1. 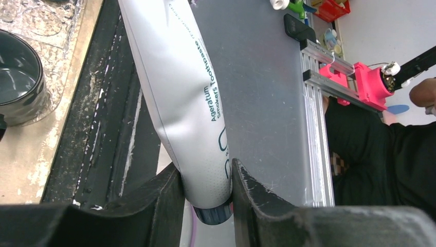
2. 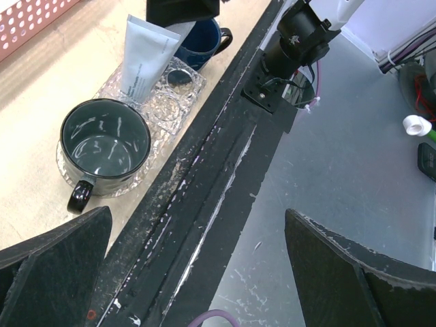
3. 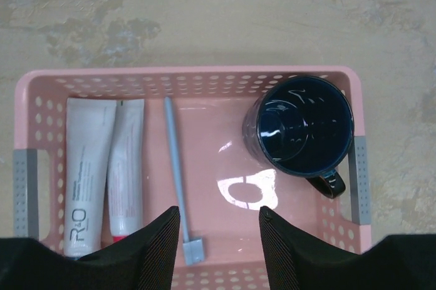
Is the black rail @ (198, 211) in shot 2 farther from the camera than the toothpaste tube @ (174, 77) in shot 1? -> Yep.
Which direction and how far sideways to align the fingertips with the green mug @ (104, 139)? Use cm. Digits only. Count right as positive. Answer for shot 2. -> -12.9
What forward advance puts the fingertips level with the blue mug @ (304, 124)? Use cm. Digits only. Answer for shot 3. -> 15.5
